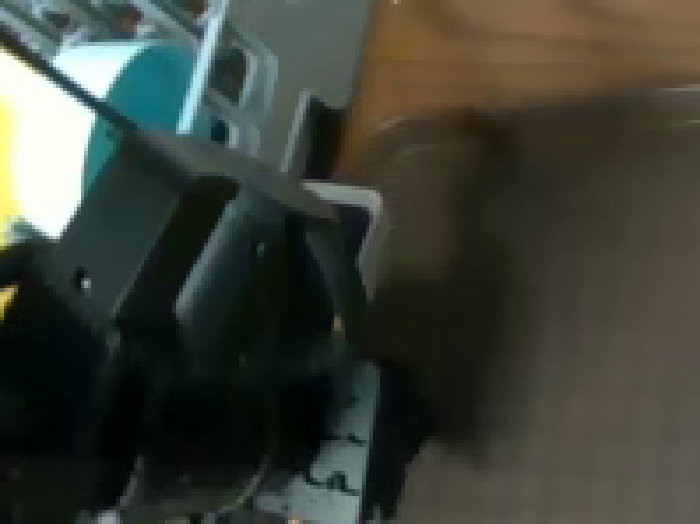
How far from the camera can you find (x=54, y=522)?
0.341 meters

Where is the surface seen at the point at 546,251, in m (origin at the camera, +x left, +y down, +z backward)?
(-0.094, -0.005, -0.532)

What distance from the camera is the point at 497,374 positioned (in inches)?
20.60

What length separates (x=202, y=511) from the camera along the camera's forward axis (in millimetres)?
397

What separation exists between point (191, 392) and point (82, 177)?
0.209 meters

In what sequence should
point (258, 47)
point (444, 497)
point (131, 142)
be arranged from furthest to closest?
1. point (258, 47)
2. point (444, 497)
3. point (131, 142)

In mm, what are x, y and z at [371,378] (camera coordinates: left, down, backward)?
(-10, 44, -439)

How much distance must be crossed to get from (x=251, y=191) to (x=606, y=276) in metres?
0.217

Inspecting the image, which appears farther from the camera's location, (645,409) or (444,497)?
(444,497)

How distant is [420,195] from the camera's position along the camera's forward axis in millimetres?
585

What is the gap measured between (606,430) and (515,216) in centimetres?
12.0

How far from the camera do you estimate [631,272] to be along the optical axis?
504mm

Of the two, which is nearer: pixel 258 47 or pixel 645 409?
pixel 645 409

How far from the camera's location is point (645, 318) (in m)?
0.492

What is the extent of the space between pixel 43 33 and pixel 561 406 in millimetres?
454

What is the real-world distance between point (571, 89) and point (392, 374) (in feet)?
0.648

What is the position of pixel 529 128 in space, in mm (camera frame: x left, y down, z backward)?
(-90, -66, -562)

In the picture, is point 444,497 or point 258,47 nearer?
point 444,497

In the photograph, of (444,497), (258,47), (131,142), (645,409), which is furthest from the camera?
(258,47)

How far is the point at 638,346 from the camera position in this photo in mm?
489

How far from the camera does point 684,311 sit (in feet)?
1.584

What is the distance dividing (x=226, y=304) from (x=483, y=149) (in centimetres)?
25.2

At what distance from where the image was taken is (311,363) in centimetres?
39.5
